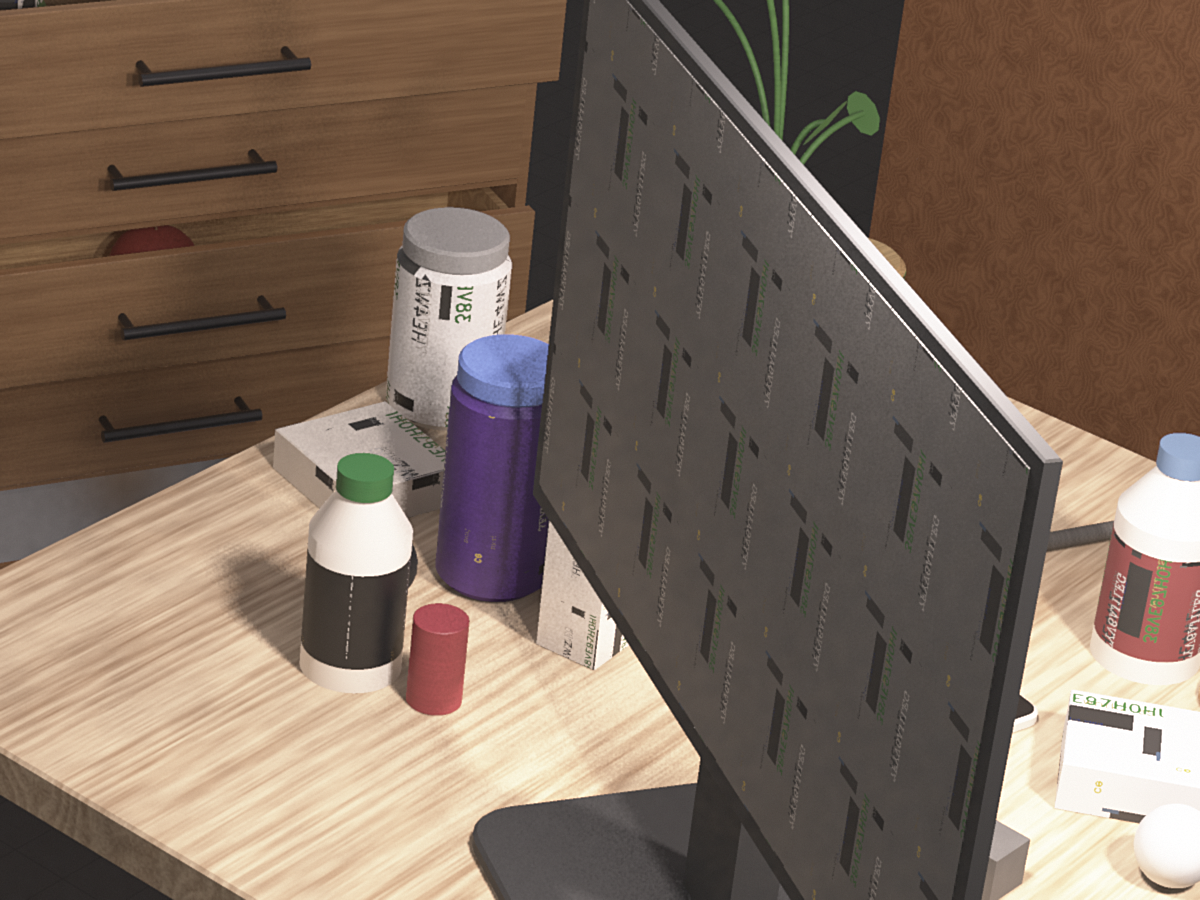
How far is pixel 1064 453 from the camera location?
225.9cm

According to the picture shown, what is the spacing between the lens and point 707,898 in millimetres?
1786

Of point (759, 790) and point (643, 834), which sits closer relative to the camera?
point (759, 790)

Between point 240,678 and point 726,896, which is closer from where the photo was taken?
point 726,896

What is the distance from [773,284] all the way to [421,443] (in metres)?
0.557

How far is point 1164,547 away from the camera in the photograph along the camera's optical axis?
6.543ft

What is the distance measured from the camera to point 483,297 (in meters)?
2.162

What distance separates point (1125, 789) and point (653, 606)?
0.292 m

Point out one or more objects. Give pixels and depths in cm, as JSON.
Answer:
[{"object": "cylinder", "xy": [437, 659], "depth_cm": 192.2}]

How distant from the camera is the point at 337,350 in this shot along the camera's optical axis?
3.326 meters

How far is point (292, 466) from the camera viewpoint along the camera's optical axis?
212.8cm

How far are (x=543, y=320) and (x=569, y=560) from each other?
397mm

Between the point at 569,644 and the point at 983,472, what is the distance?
597 millimetres

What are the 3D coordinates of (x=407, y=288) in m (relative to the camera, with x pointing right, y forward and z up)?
(-0.114, 2.166, 0.096)

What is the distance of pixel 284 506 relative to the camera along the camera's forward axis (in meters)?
2.112

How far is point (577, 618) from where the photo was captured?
198.6 centimetres

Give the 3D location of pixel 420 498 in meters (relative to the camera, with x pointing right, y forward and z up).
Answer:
(-0.104, 2.112, -0.028)
